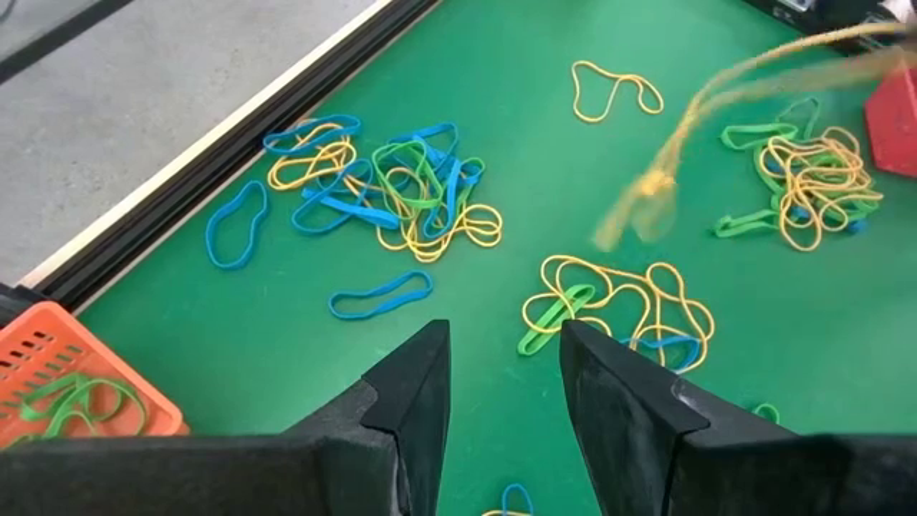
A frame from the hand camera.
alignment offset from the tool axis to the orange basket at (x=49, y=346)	left by 258 mm, down by 85 mm
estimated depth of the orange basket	275 mm
